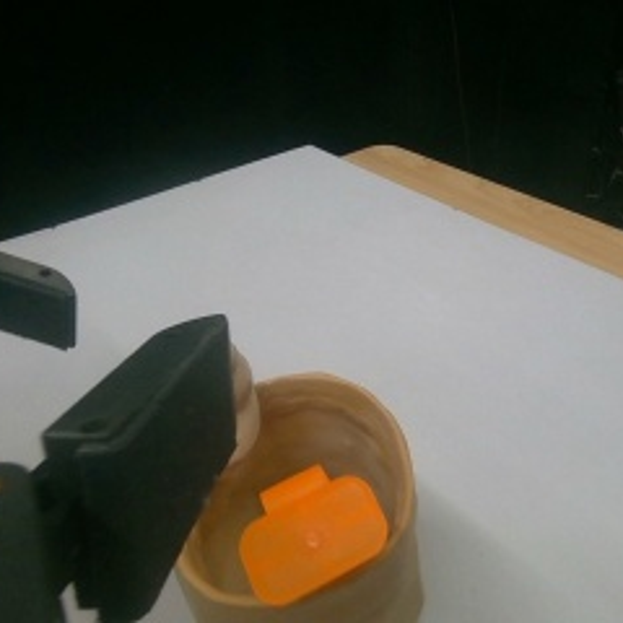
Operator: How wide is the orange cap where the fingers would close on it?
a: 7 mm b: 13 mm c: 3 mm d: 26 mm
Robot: d
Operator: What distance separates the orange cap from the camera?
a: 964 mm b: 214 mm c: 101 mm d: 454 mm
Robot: c
